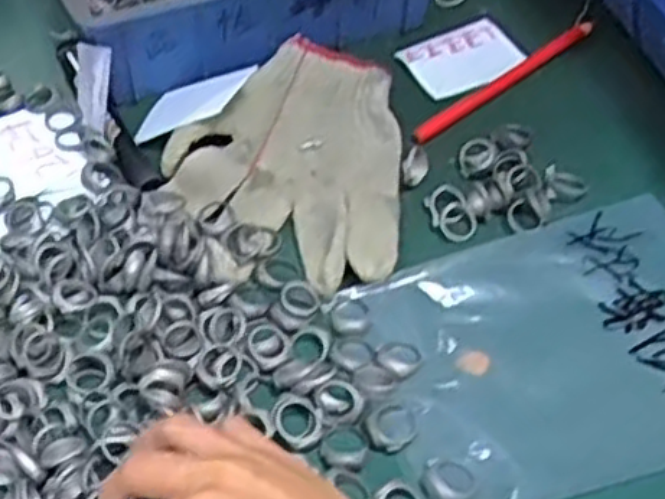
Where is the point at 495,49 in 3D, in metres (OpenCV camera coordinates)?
(0.110, -0.136, 0.656)

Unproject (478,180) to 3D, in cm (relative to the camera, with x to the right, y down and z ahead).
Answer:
(8.3, -3.9, 54.7)

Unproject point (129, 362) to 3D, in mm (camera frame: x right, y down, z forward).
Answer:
(-103, 58, 461)

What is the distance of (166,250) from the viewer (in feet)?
1.63

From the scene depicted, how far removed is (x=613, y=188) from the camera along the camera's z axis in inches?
21.58

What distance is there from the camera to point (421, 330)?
19.22 inches

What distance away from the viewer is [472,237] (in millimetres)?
531

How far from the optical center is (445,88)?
2.054 feet

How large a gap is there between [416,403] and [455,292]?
7.5 centimetres

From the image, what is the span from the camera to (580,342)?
48.7 centimetres

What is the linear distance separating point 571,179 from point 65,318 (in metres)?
0.30

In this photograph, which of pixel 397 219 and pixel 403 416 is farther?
pixel 397 219

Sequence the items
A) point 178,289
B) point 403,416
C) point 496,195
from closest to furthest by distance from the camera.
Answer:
1. point 403,416
2. point 178,289
3. point 496,195

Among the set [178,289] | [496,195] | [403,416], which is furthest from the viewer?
[496,195]

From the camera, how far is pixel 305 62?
0.61 m

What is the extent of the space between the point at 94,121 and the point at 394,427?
278 mm

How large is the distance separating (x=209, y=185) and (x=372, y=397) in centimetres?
16.4

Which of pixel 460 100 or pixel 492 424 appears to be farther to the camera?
pixel 460 100

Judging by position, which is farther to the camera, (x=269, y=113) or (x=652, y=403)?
(x=269, y=113)

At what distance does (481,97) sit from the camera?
58.9 cm

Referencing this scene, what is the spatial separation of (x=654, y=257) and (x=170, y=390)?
268mm

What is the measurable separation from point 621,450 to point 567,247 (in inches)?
4.96

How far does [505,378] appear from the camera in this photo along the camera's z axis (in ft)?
1.55
